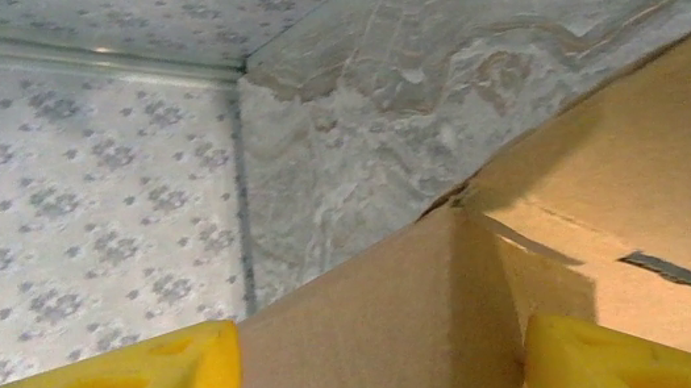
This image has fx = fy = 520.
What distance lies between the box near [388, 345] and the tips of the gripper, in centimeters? 1.0 centimeters in a straight line.
